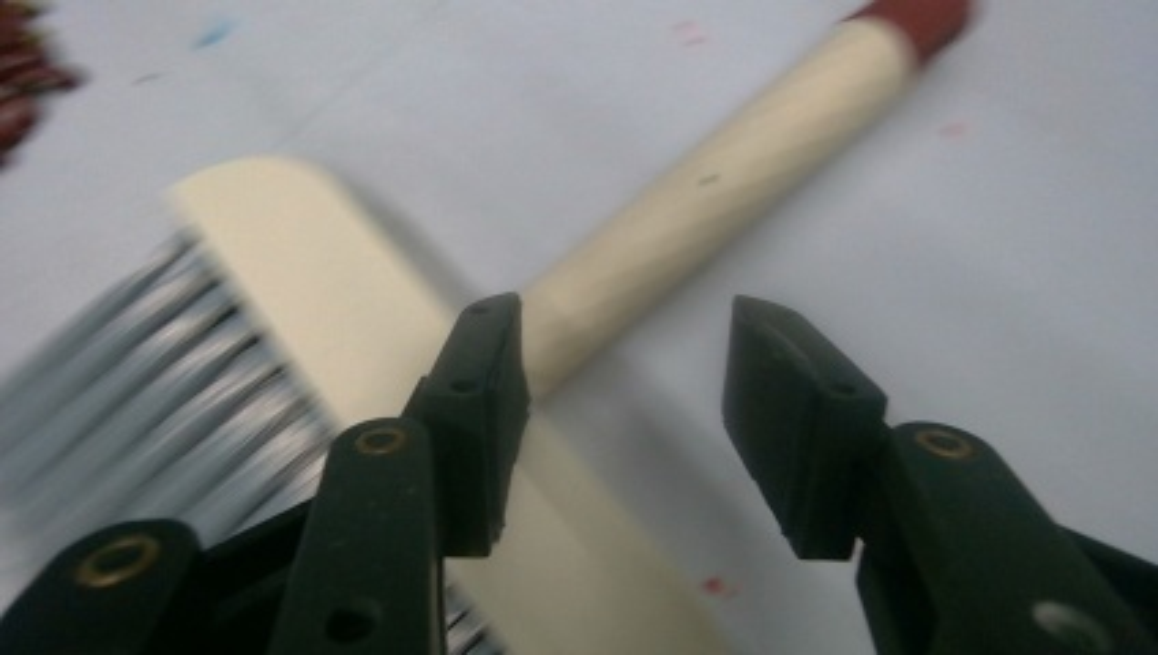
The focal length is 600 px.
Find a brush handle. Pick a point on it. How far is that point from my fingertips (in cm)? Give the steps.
Where the fingertips would meet: pixel (625, 361), depth ≈ 11.2 cm
Brush handle: pixel (722, 189), depth ≈ 14.5 cm
Forward = object depth − fingertip depth = 14.5 − 11.2 = 3.3 cm
Right of the fingertips ≈ 2.6 cm
Down from the fingertips ≈ -4.0 cm
Total distance = √(forward² + right² + down²) = √(3.3² + 2.6² + (-4.0)²) = 5.8 cm
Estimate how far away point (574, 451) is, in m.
0.132
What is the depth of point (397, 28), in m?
0.171
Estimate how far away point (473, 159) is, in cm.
15.6
